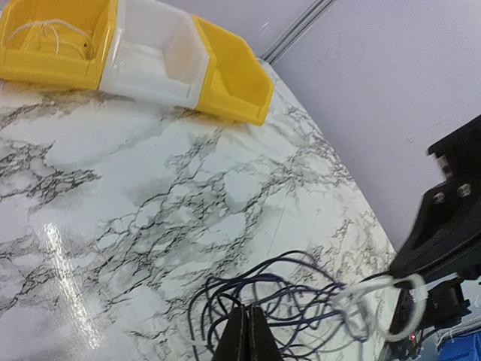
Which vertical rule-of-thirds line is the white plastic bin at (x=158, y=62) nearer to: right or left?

left

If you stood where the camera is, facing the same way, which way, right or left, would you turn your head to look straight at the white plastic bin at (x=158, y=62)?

left

